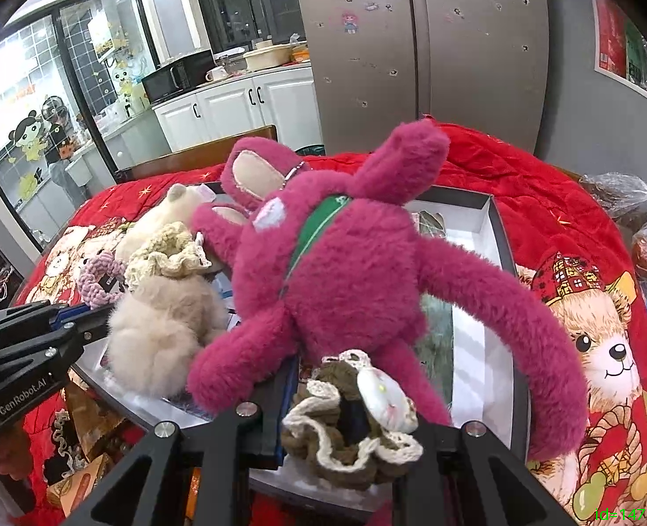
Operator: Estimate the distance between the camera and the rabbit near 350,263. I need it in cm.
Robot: I'd estimate 9.8 cm.
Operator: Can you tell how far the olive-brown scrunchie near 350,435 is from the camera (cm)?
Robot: The olive-brown scrunchie near 350,435 sits about 6.3 cm away.
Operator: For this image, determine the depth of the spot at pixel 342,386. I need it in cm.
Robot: The spot at pixel 342,386 sits about 7.7 cm away.
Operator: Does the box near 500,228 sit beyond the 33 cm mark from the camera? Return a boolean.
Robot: false
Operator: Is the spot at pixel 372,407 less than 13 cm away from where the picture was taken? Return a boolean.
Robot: true
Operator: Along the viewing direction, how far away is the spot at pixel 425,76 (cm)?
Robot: The camera is 75.5 cm from the spot at pixel 425,76.
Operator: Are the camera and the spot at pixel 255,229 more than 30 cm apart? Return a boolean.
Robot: false
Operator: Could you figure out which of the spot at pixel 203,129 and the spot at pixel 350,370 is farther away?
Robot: My answer is the spot at pixel 203,129.
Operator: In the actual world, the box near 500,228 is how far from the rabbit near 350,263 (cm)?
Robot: roughly 13.2 cm
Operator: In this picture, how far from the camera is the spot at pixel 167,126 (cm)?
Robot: Looks like 159.7 cm.
